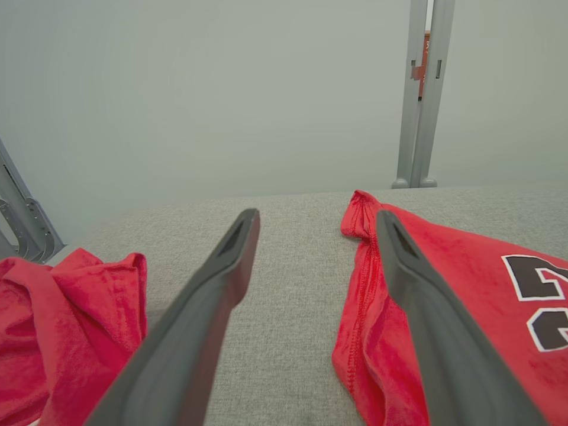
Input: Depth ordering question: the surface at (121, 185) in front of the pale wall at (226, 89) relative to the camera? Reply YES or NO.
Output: NO.
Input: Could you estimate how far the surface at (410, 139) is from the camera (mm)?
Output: About 622 millimetres.
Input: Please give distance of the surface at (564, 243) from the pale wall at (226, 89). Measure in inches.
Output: About 23.7 inches.
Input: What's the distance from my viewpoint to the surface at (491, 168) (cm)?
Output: About 63.3 centimetres.
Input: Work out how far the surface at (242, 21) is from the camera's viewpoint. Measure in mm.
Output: About 537 millimetres.
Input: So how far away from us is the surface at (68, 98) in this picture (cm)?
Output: About 65.0 centimetres.
